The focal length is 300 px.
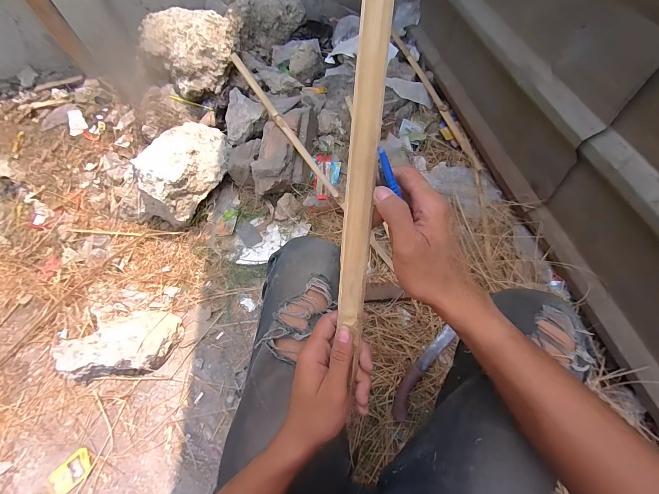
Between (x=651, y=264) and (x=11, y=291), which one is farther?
(x=11, y=291)

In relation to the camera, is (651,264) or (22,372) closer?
(651,264)

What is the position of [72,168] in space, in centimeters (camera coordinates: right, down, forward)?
(-100.1, -30.6, 116.9)

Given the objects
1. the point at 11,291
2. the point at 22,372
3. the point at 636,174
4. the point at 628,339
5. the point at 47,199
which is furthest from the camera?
the point at 47,199

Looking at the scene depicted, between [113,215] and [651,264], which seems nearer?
[651,264]

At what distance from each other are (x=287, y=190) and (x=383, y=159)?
30.44 inches

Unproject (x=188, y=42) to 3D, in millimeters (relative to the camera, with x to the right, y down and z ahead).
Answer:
(-499, -726, 1062)

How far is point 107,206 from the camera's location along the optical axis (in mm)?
1052

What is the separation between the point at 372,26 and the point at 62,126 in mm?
1570

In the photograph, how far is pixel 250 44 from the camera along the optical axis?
4.358ft

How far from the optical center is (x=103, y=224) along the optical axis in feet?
3.44

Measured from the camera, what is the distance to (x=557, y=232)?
81.6 centimetres

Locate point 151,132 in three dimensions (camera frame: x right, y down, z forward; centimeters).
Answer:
(-66.1, -42.4, 111.0)

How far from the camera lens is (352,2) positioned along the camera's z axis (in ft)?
4.31

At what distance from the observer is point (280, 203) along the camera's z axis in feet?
3.28

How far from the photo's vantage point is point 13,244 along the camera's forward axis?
1.03 metres

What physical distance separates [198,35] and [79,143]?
680 millimetres

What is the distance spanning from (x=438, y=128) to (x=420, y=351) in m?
0.81

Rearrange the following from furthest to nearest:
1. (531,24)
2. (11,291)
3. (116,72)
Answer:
(116,72) > (11,291) > (531,24)

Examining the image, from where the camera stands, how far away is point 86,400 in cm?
81.8

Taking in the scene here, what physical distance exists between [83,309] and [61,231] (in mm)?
315

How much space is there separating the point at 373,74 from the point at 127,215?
1059 millimetres

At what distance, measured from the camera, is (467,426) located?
33.7 centimetres
